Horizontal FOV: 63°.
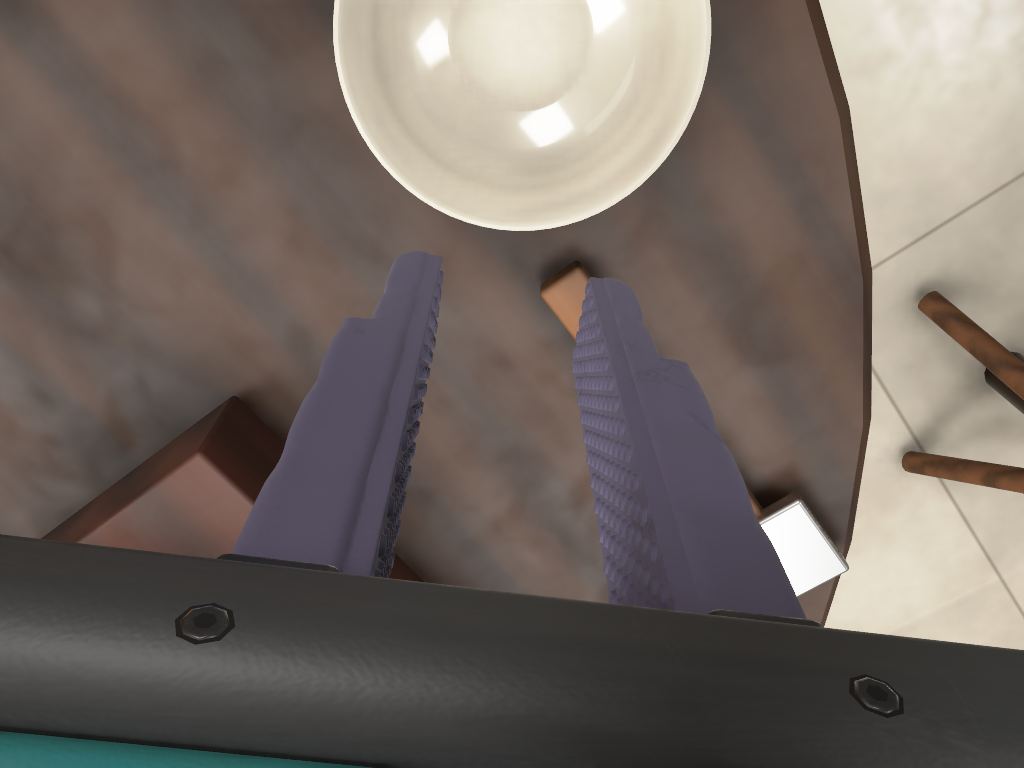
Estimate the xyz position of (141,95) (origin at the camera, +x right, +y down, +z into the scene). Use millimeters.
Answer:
(-124, -96, 281)

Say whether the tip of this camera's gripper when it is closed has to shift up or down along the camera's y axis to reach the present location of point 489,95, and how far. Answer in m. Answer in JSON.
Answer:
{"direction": "up", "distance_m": 0.076}

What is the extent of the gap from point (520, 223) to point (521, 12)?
68 millimetres

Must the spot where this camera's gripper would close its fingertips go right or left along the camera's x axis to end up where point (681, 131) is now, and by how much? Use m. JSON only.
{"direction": "right", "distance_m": 0.049}

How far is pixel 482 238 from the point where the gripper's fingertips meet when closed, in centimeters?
10.2

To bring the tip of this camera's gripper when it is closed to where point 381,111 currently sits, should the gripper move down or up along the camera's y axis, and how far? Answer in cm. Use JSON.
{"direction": "up", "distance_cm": 6.4}

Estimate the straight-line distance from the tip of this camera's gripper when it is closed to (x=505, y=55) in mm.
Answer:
107

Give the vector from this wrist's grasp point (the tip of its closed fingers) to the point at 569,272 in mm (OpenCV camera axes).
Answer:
(21, -22, 92)

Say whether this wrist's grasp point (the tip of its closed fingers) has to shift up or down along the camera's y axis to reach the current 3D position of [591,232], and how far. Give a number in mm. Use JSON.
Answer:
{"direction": "up", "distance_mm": 36}

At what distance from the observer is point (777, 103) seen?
0.28 meters

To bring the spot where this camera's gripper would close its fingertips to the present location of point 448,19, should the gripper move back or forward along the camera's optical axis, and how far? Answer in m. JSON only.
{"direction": "forward", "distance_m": 0.057}

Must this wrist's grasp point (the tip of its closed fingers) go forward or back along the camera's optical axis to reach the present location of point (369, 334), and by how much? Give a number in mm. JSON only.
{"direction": "back", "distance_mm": 55}

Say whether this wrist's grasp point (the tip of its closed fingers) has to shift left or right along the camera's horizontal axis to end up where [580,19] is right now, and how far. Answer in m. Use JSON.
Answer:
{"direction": "right", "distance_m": 0.022}

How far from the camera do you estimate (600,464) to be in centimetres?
15.3

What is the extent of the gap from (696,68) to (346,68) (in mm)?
98

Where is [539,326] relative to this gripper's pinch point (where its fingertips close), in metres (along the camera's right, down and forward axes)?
(0.011, -0.004, 0.111)

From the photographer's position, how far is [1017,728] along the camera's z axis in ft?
0.24

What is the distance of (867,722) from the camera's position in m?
0.07

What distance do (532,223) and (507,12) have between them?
69 millimetres

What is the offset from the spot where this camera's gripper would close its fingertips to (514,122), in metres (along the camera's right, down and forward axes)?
(0.001, -0.068, 0.069)
